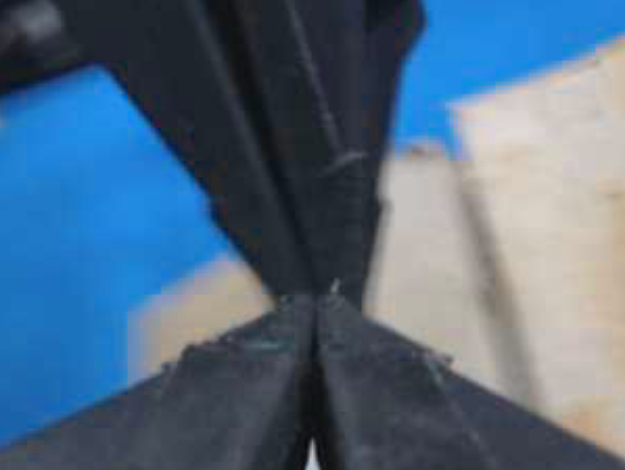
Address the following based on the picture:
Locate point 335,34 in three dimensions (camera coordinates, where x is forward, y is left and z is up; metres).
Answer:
(0.171, -0.003, 0.026)

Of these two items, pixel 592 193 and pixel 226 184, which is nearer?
pixel 226 184

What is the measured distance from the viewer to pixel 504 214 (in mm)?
325

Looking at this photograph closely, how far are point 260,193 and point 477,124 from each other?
0.580 ft

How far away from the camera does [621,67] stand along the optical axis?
342 mm

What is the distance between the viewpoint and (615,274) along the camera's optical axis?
0.993ft

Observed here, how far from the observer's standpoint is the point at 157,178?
599mm

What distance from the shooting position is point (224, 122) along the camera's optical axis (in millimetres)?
177

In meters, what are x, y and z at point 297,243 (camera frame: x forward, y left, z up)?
(0.181, 0.002, -0.001)

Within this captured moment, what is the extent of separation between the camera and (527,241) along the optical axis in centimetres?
31.8

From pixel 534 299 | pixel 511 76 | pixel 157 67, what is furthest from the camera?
pixel 511 76

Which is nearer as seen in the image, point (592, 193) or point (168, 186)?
point (592, 193)

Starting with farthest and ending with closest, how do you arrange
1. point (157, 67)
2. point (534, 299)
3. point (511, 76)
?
1. point (511, 76)
2. point (534, 299)
3. point (157, 67)

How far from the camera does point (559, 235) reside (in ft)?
1.036

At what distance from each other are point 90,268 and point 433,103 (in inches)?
6.58

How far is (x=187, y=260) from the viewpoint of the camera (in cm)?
55.3

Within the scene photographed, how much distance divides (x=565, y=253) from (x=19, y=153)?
0.416 meters

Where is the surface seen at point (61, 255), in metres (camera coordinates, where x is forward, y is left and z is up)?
(0.600, 0.113, -0.009)

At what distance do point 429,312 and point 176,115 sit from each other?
0.154 meters

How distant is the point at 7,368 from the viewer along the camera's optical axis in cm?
56.7

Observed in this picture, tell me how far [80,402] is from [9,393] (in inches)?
1.69

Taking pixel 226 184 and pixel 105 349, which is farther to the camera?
pixel 105 349

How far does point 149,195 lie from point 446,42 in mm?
148
